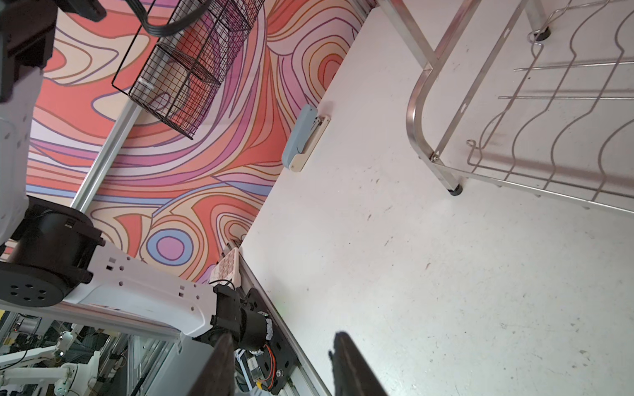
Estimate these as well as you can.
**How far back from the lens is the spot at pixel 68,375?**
95.0 cm

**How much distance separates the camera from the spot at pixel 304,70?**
76.1 cm

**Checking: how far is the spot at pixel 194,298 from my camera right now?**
40.4 cm

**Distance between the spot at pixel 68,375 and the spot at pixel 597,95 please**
156.8 cm

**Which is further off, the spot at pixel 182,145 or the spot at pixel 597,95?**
the spot at pixel 182,145

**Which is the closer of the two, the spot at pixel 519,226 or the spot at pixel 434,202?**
the spot at pixel 519,226

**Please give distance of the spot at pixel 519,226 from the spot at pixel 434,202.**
9.9 cm

